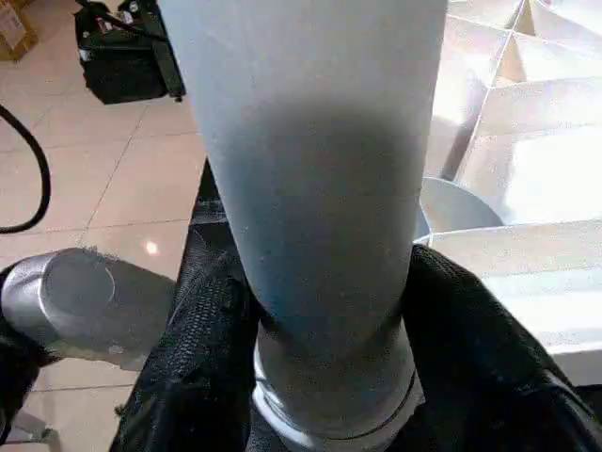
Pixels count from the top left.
Report the depth value at the white leg at <315, 161>. Give it in millimetres.
59mm
How far back from the lens is pixel <174, 384> in millimetres?
63mm
Could you tell me how far apart pixel <316, 211> and the white leg at <315, 161> really are in millimetres?
9mm
How far is it from pixel <292, 171> over to pixel <198, 340> in millimetres?
37mm
Quick one: depth of pixel <292, 171> in millimetres?
60mm
Distance of pixel <292, 64> relative to pixel <301, 191> in millimetres?
20mm
What depth would a depth sensor at the camera report for pixel <301, 191> in millimetres?
62mm
Pixel <362, 129> — depth in millimetres?
57mm
